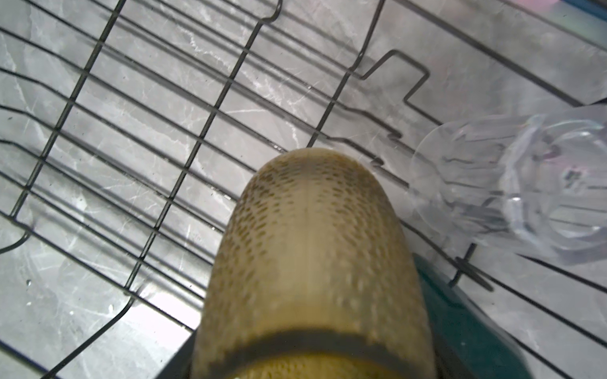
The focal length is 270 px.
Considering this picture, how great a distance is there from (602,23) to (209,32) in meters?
0.36

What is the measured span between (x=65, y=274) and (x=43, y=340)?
57 millimetres

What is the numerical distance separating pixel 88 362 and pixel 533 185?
1.141 feet

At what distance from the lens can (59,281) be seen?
0.25m

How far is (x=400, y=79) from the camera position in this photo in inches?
8.62

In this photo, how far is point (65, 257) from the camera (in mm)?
244

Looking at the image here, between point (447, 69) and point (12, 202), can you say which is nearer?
point (447, 69)

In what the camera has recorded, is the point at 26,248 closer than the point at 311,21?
No

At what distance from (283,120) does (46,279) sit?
0.24 m

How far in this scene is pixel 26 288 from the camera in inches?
9.78

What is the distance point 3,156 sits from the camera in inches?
9.39

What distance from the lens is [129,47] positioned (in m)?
0.23

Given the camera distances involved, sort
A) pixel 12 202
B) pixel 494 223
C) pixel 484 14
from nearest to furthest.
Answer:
pixel 494 223
pixel 484 14
pixel 12 202

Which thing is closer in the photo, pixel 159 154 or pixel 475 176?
pixel 475 176

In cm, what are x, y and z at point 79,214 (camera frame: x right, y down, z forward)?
(-19.1, 1.9, 23.9)

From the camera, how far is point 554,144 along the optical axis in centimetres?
11.4

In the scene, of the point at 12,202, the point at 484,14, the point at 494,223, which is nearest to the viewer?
the point at 494,223

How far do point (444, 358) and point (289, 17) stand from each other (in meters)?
0.24

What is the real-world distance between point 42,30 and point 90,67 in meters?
0.05

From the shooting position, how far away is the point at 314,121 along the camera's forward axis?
221 mm

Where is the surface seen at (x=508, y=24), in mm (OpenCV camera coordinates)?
(179, -136, 217)

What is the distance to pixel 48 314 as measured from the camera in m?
0.25

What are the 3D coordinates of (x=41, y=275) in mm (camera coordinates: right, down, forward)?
(-226, 69, 247)
